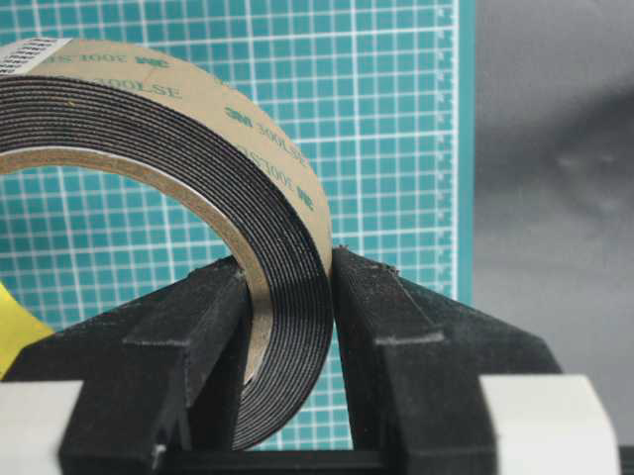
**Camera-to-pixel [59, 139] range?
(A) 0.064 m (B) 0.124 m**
(B) 0.124 m

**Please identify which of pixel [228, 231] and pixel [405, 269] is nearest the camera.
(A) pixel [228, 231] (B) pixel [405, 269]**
(A) pixel [228, 231]

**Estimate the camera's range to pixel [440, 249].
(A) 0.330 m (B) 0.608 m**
(A) 0.330 m

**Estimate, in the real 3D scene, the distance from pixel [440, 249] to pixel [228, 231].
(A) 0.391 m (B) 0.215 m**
(B) 0.215 m

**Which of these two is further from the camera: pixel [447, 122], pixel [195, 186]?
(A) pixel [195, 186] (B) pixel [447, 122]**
(B) pixel [447, 122]

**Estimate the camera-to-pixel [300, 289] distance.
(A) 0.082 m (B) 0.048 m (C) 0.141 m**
(C) 0.141 m

